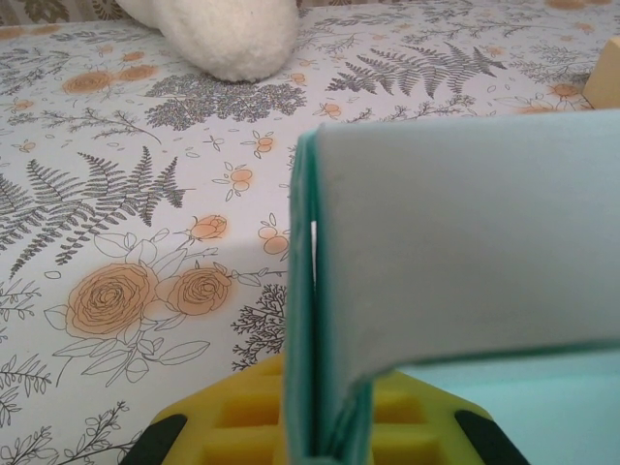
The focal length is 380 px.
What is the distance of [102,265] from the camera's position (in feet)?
0.610

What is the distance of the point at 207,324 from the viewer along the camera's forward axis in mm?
163

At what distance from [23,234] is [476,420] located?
0.233 meters

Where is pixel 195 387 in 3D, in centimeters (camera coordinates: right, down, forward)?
(-4.6, 6.0, 14.5)

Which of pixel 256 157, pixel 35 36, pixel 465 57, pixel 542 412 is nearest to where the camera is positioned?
pixel 542 412

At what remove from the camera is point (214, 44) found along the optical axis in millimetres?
265

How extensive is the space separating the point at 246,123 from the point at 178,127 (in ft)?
0.159

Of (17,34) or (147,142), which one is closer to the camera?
(147,142)

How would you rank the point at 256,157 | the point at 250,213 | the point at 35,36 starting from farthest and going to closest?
the point at 35,36
the point at 256,157
the point at 250,213

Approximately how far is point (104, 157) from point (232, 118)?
0.091 metres

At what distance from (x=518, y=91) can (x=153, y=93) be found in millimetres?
290

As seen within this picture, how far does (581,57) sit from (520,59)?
0.173 feet

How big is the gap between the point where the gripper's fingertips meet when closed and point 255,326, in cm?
7.3

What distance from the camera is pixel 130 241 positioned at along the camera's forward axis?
0.645 ft

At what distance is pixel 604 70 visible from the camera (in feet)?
0.855

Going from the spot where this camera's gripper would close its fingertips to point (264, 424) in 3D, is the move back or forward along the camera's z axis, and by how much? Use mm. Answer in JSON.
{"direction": "back", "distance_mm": 21}

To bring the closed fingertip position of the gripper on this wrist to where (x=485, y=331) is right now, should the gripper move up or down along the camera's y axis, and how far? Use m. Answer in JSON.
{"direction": "up", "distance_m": 0.023}

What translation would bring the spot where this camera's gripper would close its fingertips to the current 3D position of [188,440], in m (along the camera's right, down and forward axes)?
(-0.021, -0.003, -0.036)

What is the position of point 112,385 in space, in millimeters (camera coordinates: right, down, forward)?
(-78, 59, 146)

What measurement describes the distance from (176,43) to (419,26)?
0.248m

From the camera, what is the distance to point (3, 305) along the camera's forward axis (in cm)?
17.2

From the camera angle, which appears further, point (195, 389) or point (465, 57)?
point (465, 57)

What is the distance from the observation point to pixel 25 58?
1.173 ft

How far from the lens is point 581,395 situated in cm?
9.0

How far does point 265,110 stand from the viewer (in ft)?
0.922

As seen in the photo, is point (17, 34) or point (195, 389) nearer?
point (195, 389)

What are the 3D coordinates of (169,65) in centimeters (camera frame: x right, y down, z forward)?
(-13.1, -15.2, 33.9)
